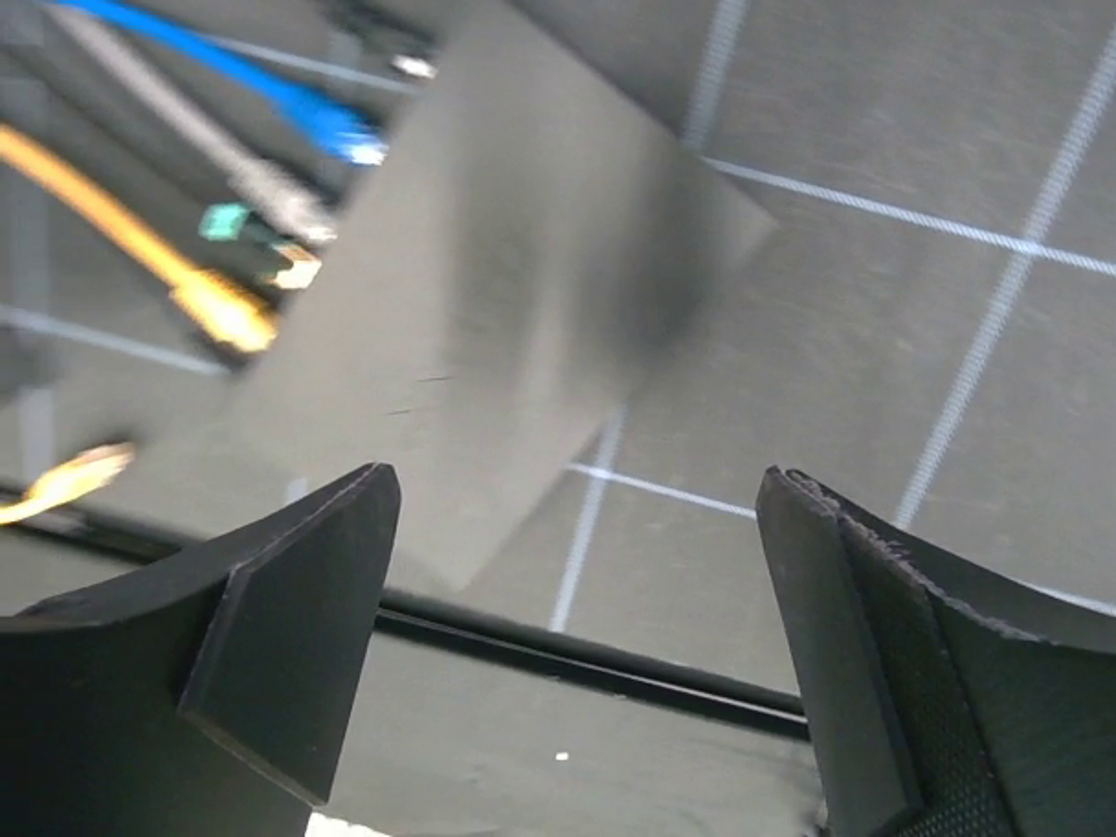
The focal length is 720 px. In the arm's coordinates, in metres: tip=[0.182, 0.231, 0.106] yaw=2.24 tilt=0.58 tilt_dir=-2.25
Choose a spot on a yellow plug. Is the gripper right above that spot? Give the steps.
Yellow plug: at (92, 470)
Going straight down, the gripper lands at: (613, 388)
Offset right in the image ≈ -0.196 m
Offset up in the image ≈ -0.046 m
Image right, in the arm's axes = (cos(yaw), sin(yaw)) = (cos(2.24), sin(2.24)) = (-0.620, 0.784)
Image up, in the arm's axes = (-sin(yaw), cos(yaw)) = (-0.784, -0.620)
Move = offset right · image right + offset up · image up = -0.196 · (-0.620, 0.784) + (-0.046) · (-0.784, -0.620) = (0.158, -0.125) m
New position = tip + move = (0.182, 0.231) + (0.158, -0.125) = (0.340, 0.106) m
Length of the move = √(0.158² + (-0.125)²) = 0.201 m
Lined up (within 0.02 m)? 0.201 ≥ 0.02, so no
